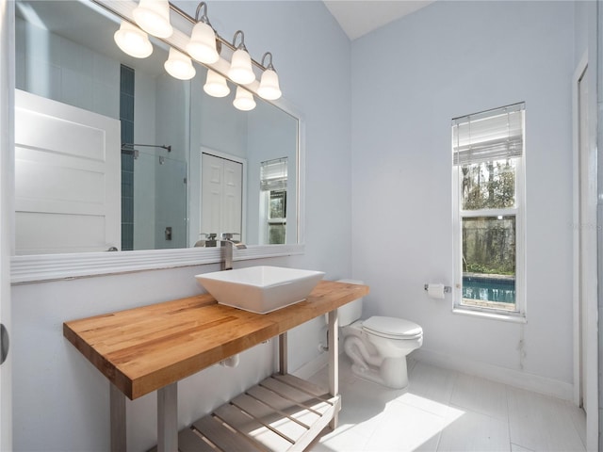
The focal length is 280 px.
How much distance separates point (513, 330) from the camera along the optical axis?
201cm

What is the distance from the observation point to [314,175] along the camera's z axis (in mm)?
2170

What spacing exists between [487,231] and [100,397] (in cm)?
253

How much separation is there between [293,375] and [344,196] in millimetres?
1535

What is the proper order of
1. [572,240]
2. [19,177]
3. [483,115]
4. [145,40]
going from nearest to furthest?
[19,177], [145,40], [572,240], [483,115]

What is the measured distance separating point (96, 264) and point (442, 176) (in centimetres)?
232

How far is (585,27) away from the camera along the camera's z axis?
157cm

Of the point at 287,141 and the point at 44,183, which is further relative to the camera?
the point at 287,141

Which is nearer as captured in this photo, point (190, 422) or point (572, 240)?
point (190, 422)

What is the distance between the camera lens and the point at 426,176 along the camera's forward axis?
233 centimetres

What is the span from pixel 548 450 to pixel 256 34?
2.76 m

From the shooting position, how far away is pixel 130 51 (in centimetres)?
110

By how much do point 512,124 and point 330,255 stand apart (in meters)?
1.67

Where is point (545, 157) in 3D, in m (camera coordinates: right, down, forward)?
(1.66, -0.46, 1.89)

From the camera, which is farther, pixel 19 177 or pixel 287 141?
pixel 287 141

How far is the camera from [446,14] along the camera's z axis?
2.27 m

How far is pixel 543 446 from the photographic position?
1444mm

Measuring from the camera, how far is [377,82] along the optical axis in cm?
260

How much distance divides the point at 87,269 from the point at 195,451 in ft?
2.83

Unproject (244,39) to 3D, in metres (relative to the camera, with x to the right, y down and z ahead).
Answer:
(-0.32, -1.06, 1.58)

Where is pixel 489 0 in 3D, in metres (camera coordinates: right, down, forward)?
(1.41, -1.69, 2.09)

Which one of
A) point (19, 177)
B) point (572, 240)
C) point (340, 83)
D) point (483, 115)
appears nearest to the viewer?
point (19, 177)

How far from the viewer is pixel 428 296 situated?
2309 millimetres
